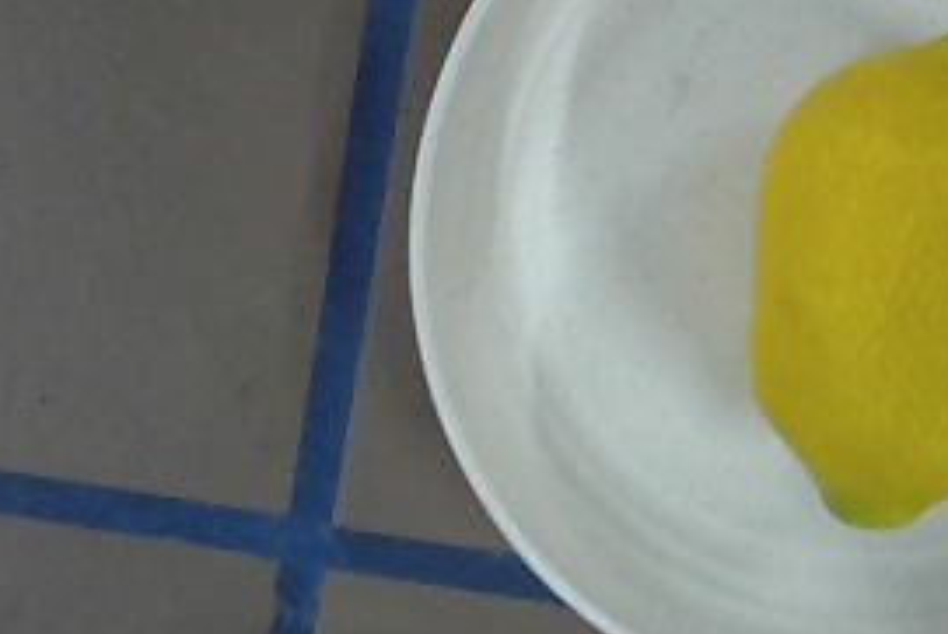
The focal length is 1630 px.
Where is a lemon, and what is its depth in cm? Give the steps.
Position in the image: (925, 278)
Edges: (925, 43), (925, 513)
Apparent size = 513 - 43 = 470 px
Real size ≈ 8.5 cm
Depth = focal length × real size / apparent size = 1630 × 8.5 / 470 = 29.5 cm
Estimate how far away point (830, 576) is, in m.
0.349
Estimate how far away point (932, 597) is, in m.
0.348
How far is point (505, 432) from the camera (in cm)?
33.2
